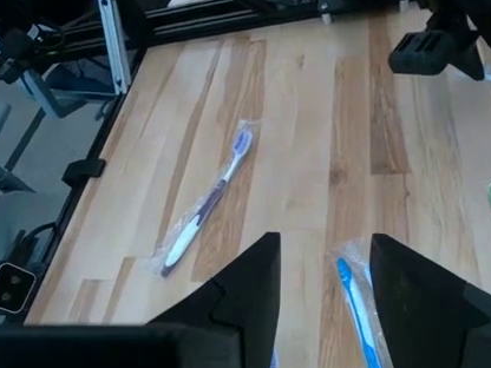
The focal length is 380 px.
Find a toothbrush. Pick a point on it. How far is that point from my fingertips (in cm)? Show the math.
Where the fingertips would meet: pixel (326, 247), depth ≈ 10.9 cm
Toothbrush: pixel (243, 140), depth ≈ 44.4 cm
Ahead = object depth - fingertip depth = 44.4 - 10.9 = 33.5 cm
Right of the fingertips ≈ -6.3 cm
Down from the fingertips ≈ -6.7 cm
Distance = sqrt(ahead^2 + right^2 + down^2) = sqrt(33.5^2 + (-6.3)^2 + (-6.7)^2) = 34.7 cm
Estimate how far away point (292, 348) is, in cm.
32.0
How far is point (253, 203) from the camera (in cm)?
41.2
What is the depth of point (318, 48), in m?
0.528
